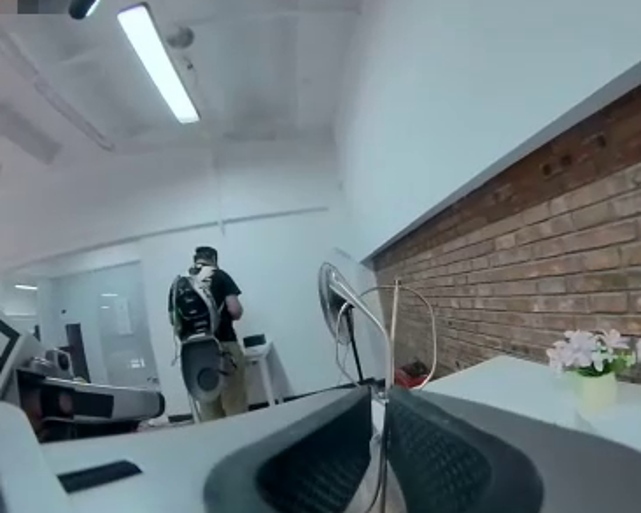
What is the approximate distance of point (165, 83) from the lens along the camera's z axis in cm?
164.8

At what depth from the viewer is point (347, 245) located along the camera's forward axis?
2.886m

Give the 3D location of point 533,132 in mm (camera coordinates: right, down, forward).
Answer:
(495, -309, 467)

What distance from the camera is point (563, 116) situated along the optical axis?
1.251ft

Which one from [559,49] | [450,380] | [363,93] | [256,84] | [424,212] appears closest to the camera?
[559,49]

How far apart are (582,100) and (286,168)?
2927mm

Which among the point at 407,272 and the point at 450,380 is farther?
the point at 407,272

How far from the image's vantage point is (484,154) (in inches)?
26.26

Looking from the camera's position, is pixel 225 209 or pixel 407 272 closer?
pixel 407 272

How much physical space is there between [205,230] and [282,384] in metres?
1.821

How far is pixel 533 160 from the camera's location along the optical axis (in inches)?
24.00

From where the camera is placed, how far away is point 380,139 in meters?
1.539

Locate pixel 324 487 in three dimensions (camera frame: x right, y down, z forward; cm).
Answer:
(-0.3, 7.8, 7.4)

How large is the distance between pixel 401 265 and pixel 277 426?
1942mm

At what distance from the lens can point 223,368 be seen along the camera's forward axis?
6.330 ft

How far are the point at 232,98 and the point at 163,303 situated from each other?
7.215 feet

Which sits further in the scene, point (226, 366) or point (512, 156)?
point (226, 366)

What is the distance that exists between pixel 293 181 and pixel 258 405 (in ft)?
7.856

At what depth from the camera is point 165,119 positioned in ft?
8.791

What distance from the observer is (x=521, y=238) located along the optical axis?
0.719 metres

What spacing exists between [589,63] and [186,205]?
3.345 m

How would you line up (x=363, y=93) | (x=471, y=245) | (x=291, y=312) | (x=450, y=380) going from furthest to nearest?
(x=291, y=312) → (x=363, y=93) → (x=471, y=245) → (x=450, y=380)

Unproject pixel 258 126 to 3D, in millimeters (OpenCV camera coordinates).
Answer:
(-759, -1473, 2935)
